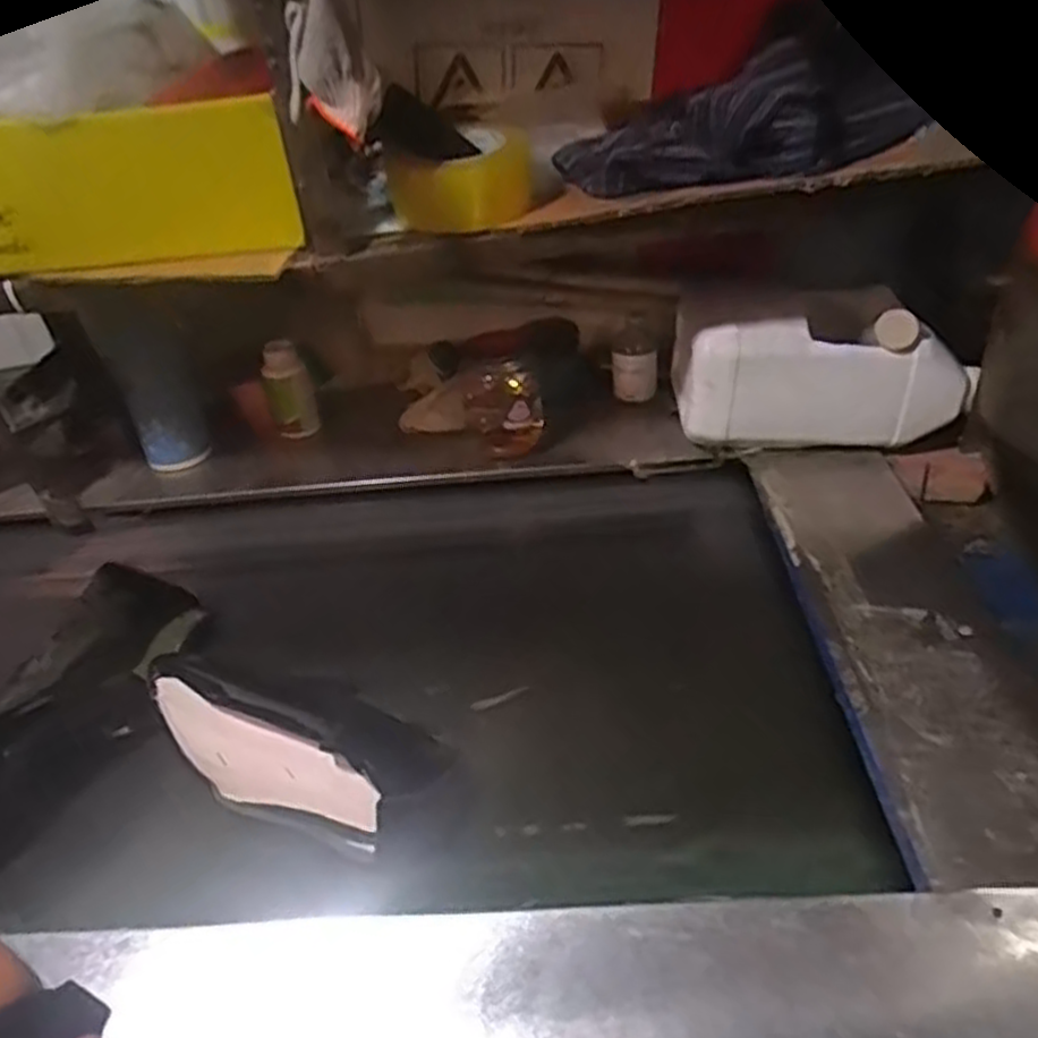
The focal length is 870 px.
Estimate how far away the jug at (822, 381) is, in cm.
88.0
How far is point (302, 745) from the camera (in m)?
0.576
